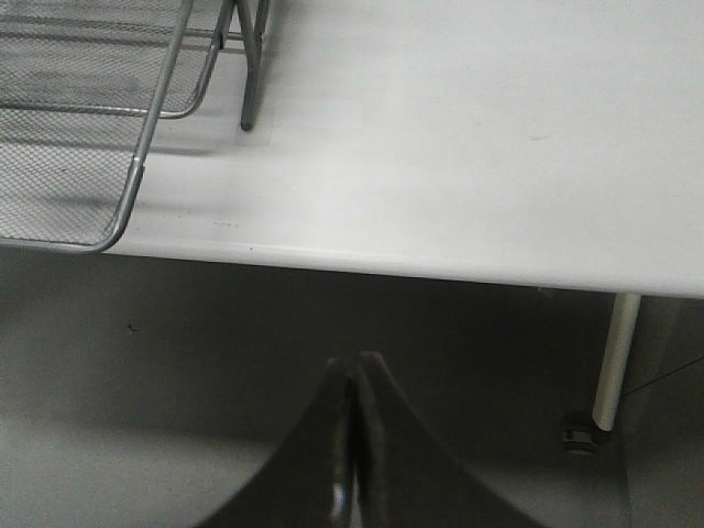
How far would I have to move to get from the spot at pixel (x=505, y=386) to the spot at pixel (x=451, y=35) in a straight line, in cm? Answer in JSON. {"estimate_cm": 78.6}
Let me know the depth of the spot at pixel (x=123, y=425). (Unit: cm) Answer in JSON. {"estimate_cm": 109.7}
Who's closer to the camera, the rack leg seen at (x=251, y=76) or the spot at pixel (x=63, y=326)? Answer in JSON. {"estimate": "rack leg seen at (x=251, y=76)"}
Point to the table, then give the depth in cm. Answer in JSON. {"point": [463, 143], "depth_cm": 45.0}
